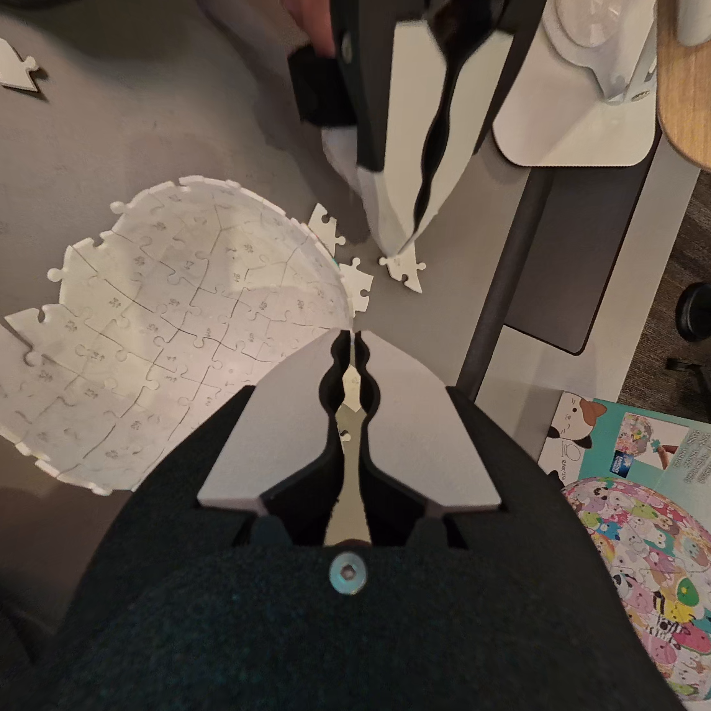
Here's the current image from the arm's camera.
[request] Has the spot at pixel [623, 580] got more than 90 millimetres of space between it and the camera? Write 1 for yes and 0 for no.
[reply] 1
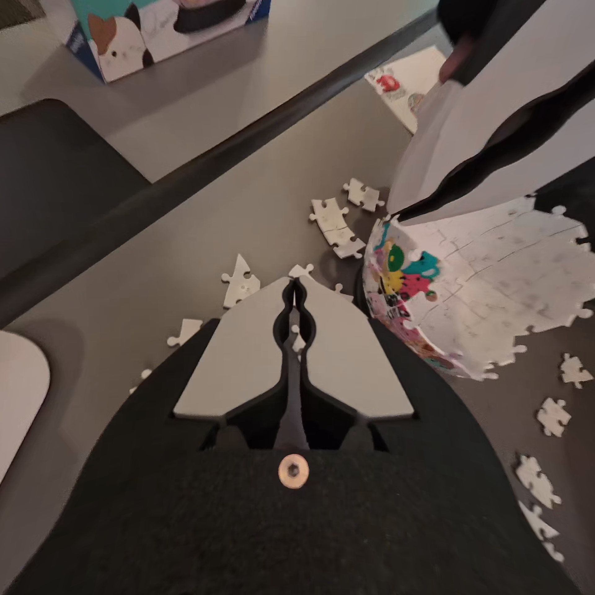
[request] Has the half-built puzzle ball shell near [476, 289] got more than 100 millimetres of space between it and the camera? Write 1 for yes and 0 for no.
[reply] 1
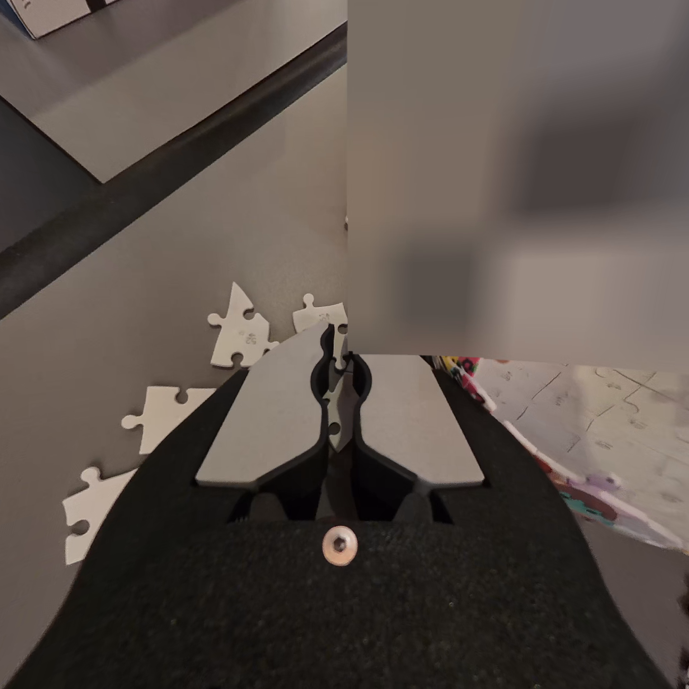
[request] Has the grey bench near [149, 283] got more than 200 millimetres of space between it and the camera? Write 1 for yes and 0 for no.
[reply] 0
